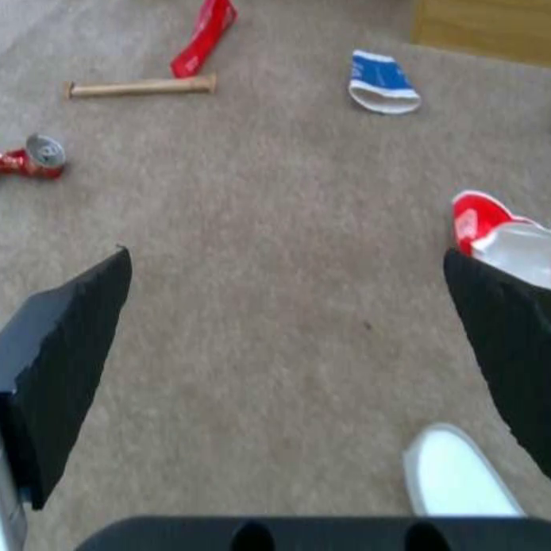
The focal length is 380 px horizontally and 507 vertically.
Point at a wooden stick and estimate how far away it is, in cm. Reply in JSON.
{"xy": [194, 83], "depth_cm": 65.7}
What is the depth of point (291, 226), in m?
0.504
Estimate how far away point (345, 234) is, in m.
0.496
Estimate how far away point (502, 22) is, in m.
0.680
